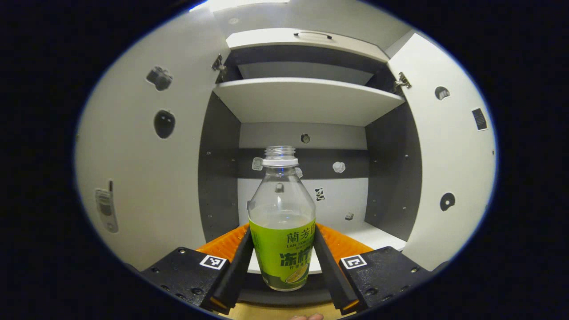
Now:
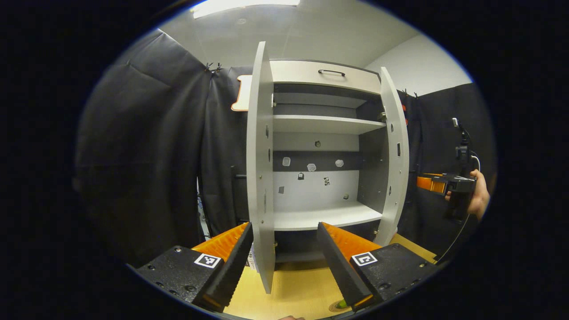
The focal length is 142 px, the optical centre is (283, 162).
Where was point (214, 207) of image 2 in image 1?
hidden
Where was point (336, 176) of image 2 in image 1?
[334, 187]
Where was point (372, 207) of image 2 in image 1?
[391, 231]
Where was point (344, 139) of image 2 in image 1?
[344, 133]
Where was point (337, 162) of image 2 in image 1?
[335, 166]
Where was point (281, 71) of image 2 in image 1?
[242, 37]
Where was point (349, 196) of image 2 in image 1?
[354, 216]
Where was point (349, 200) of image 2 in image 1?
[353, 221]
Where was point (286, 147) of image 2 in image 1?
[258, 143]
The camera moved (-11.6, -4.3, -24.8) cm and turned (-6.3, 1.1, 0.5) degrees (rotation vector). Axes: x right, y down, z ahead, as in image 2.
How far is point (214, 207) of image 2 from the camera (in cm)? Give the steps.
In image 1: hidden, so can't triangulate
Depth ~ 74.2 cm
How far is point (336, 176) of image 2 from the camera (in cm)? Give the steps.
In image 1: (334, 187)
Lens distortion: small
With the camera's turn undone = (334, 187) rotated by (6.3, -1.1, -0.5) degrees = (330, 171)
Disparity in x = 330 - 336 = -6 px, too small to triangulate
Depth ~ 73.8 cm
